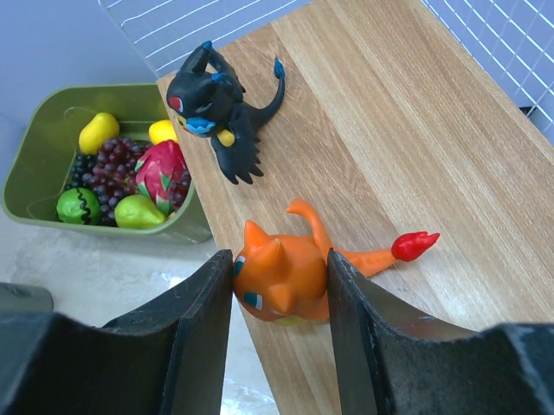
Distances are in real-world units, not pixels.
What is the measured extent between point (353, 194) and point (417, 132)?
0.175 feet

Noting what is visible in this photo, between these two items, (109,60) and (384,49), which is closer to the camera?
(384,49)

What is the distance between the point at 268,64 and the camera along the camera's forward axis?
9.27 inches

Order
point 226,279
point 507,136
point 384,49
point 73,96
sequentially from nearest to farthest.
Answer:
point 226,279 < point 507,136 < point 384,49 < point 73,96

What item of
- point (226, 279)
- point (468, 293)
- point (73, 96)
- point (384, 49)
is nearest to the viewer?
point (226, 279)

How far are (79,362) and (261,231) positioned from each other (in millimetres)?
99

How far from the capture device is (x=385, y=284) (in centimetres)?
17.4

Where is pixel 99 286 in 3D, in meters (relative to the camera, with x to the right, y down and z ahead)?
(-0.372, 0.150, 0.683)

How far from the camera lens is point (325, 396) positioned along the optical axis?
163 mm

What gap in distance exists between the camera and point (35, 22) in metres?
0.553

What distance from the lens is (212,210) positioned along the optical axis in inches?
8.20

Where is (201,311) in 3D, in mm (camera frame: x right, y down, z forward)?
(-20, 24, 81)

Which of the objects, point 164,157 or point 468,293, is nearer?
point 468,293

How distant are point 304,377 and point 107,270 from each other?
2.107 ft

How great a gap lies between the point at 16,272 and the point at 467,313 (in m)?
0.892

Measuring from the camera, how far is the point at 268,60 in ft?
0.776

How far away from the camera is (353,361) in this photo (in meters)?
0.081

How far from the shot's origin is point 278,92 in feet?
0.719

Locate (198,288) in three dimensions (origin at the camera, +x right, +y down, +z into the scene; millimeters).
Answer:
(-24, 21, 96)

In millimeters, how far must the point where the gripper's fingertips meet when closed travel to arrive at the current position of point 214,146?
66

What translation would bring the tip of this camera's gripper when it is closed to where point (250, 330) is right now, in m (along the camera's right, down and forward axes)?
(-0.016, 0.045, 0.032)

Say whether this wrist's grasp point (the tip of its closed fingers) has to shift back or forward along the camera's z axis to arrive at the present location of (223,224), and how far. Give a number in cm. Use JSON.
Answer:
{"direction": "forward", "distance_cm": 5.4}

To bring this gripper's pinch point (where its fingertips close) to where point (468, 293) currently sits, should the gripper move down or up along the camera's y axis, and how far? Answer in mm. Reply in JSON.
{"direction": "down", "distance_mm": 22}

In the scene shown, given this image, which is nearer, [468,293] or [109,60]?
[468,293]

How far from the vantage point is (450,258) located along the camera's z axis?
17.2 cm

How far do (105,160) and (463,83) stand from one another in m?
0.653

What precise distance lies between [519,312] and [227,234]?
15.5cm
